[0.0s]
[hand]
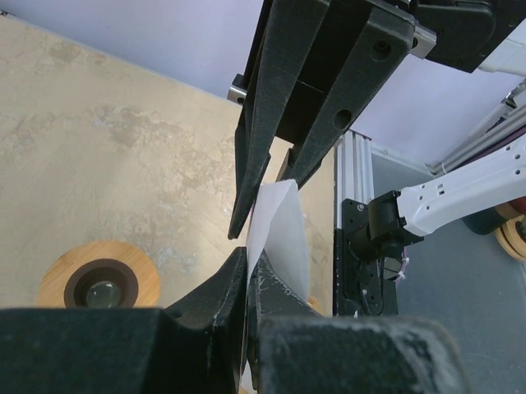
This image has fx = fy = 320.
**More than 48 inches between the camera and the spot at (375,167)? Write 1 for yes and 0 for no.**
0

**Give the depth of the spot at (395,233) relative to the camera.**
18.8 inches.

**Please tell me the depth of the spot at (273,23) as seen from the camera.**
5.2 inches.

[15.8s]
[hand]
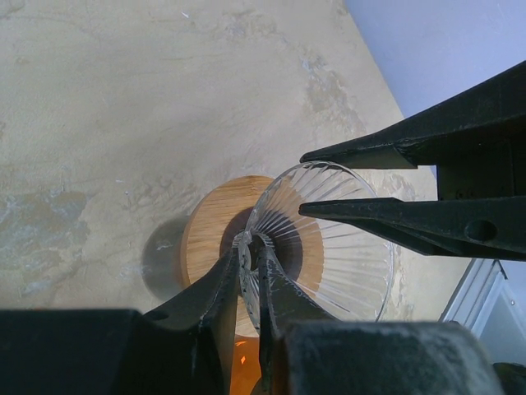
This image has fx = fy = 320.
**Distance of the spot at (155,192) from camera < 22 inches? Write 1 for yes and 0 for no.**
1

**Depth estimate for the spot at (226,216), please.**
7.5 inches.

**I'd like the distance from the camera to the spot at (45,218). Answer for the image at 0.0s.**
16.9 inches.

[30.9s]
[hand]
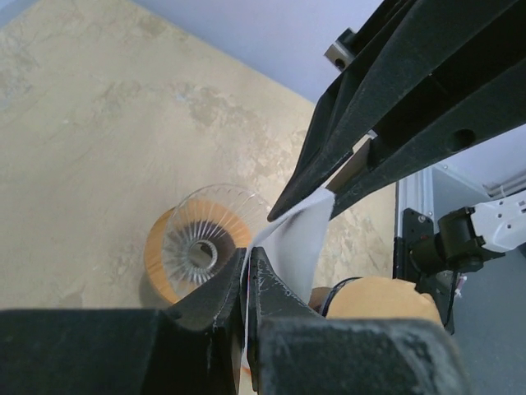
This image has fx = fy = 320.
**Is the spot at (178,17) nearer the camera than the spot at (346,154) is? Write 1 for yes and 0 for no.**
0

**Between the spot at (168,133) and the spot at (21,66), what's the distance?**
8.3 inches.

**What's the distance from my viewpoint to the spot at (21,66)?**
17.2 inches.

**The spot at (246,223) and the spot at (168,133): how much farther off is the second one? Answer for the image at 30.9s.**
7.8 inches.

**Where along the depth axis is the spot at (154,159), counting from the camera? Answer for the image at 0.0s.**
21.0 inches.

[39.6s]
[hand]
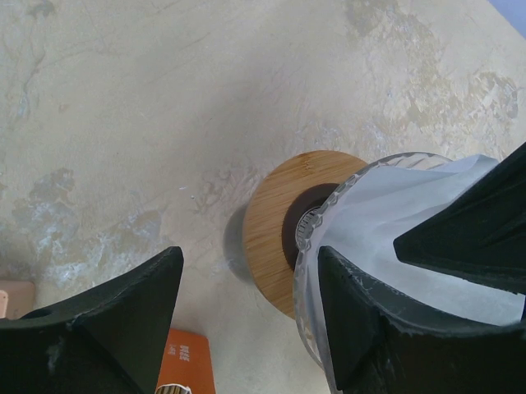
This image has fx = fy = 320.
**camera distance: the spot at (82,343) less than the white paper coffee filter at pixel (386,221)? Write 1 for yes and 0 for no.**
1

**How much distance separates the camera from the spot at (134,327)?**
3.6 inches.

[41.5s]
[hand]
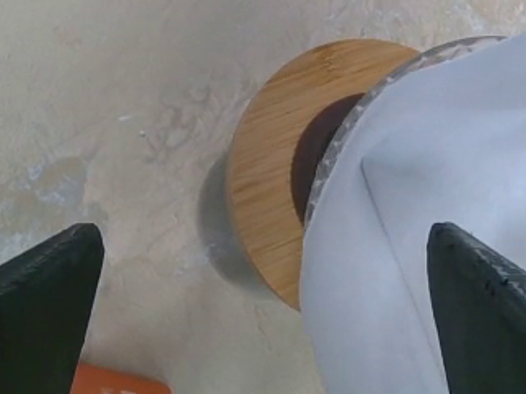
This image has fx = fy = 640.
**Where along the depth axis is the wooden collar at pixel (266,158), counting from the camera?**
8.1 inches.

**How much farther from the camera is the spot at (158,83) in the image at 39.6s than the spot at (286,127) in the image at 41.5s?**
3.9 inches.

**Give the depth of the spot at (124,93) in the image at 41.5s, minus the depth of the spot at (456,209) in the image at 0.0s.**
-3.1 inches.

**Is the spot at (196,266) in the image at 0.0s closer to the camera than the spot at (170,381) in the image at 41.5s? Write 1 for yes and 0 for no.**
0

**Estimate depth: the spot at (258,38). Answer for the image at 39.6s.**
13.4 inches.

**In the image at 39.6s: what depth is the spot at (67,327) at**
2.4 inches.

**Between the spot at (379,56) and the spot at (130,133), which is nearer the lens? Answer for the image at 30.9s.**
The spot at (379,56).

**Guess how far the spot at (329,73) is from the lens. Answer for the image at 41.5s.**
8.4 inches.

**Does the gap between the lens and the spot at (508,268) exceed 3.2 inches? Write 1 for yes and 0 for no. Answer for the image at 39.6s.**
1

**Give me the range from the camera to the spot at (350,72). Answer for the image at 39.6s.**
14.3 inches.

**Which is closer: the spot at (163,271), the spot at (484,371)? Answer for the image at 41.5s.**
The spot at (484,371).

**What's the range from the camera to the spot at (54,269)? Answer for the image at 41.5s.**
4.8 inches.

